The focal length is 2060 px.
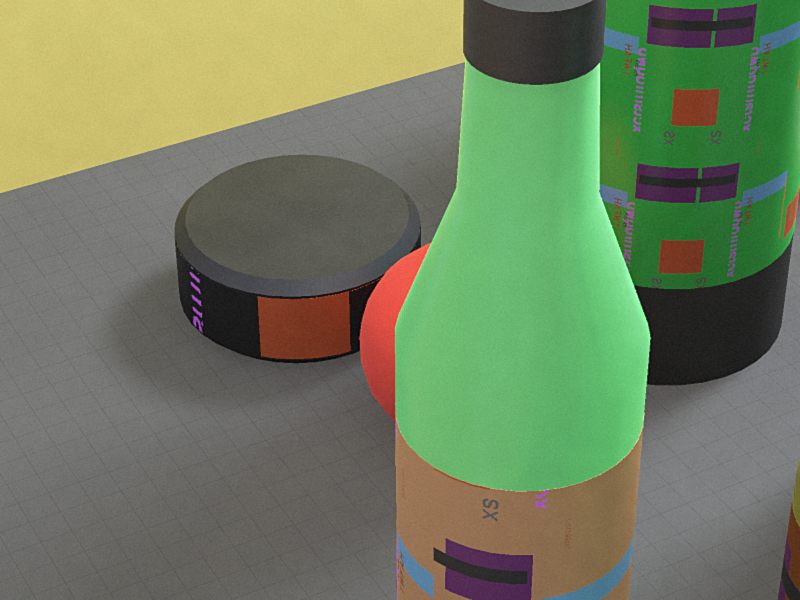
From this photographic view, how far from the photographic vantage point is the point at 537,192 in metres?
0.443

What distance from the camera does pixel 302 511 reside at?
639 millimetres

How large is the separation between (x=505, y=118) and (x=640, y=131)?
20.6 centimetres

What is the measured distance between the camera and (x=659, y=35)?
61.2cm

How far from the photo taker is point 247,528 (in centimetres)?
63.3

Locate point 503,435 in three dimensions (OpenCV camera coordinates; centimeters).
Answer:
(2.3, 3.1, 46.5)

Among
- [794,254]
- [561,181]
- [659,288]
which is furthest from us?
[794,254]

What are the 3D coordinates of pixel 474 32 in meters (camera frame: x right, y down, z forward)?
(0.015, -0.056, 0.428)

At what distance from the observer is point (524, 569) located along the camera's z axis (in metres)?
0.489

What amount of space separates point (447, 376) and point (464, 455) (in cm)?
2.0

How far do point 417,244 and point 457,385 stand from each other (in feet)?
0.804

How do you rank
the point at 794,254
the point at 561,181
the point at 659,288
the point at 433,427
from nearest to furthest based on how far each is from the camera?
the point at 561,181 < the point at 433,427 < the point at 659,288 < the point at 794,254

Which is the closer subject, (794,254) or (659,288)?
(659,288)

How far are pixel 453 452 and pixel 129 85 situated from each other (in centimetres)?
63.4

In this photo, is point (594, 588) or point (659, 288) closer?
point (594, 588)

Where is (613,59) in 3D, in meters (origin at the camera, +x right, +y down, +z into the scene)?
(0.065, -0.073, 0.623)

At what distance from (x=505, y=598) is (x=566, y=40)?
0.144 metres

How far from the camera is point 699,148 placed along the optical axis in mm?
633

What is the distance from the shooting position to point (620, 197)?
64.9 centimetres

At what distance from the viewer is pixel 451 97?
84.0 centimetres

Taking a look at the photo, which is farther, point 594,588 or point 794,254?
point 794,254

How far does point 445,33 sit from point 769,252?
512 millimetres

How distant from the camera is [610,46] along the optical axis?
62.1 cm
